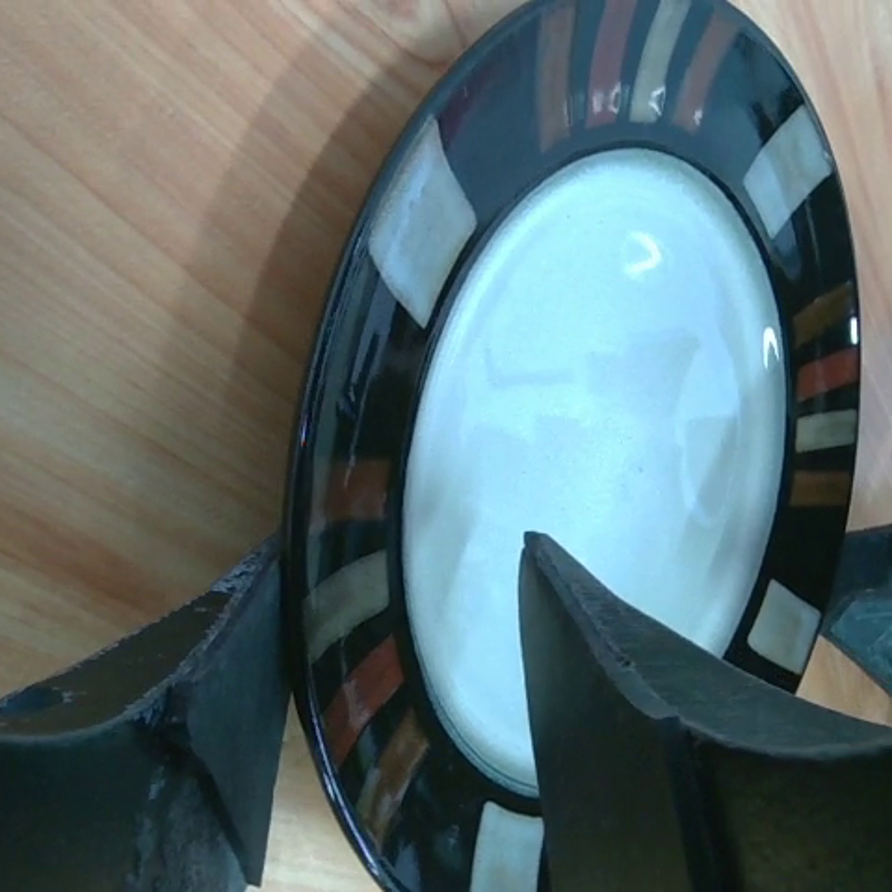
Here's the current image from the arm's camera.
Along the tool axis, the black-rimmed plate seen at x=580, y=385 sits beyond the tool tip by 5 cm.
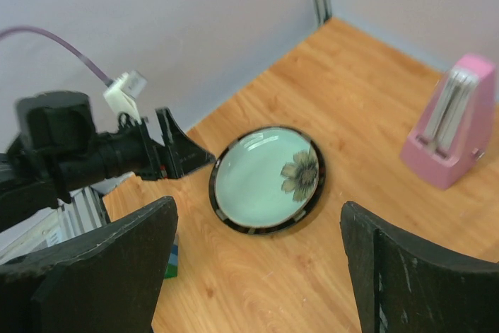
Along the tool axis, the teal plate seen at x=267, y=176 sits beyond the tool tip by 27 cm.
